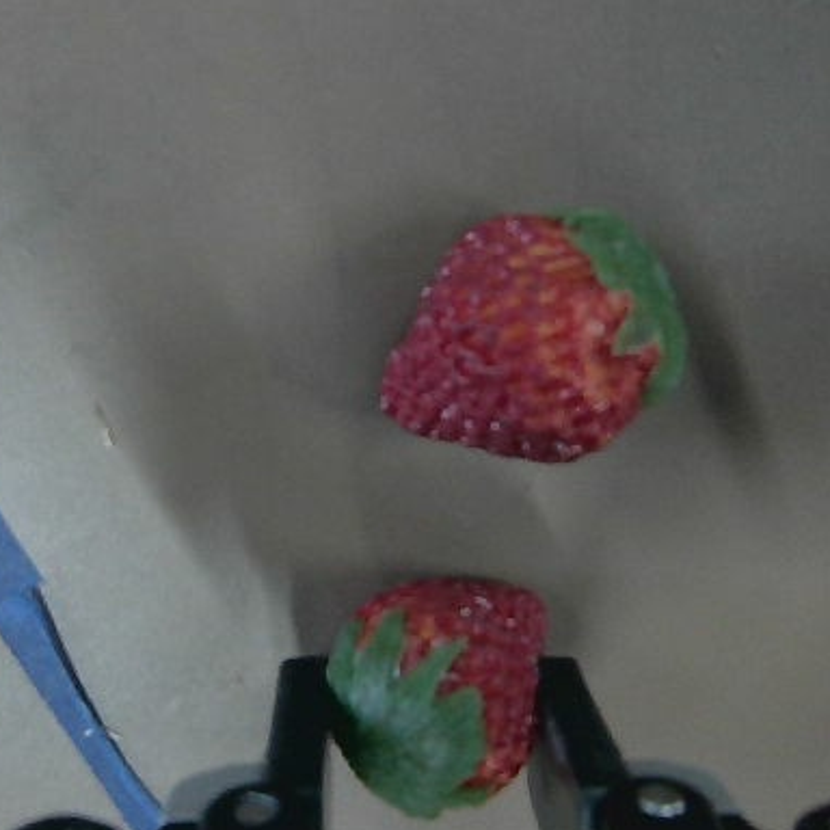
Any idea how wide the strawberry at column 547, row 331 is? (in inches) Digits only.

1.3

